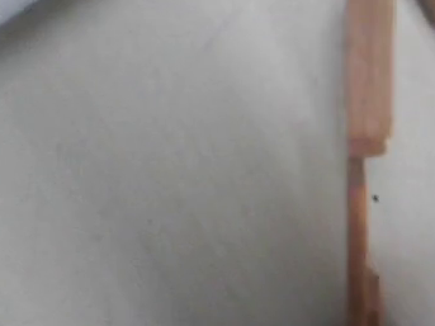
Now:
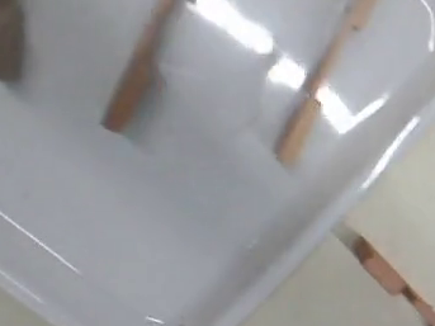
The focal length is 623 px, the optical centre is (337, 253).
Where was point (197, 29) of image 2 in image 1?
out of view
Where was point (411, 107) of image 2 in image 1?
out of view
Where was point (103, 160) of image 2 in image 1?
out of view
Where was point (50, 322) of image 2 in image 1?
out of view
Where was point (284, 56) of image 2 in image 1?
out of view
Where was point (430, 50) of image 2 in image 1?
out of view
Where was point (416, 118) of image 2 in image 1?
out of view
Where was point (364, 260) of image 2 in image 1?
out of view
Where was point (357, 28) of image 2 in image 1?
out of view
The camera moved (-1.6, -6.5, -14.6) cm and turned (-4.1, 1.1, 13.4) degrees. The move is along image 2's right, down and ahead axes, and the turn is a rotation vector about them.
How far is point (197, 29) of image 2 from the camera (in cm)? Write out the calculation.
Match in image 1: out of view, so can't triangulate
Estimated depth ≈ 21.7 cm
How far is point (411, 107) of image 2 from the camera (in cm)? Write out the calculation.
Match in image 1: out of view, so can't triangulate
Estimated depth ≈ 23.4 cm
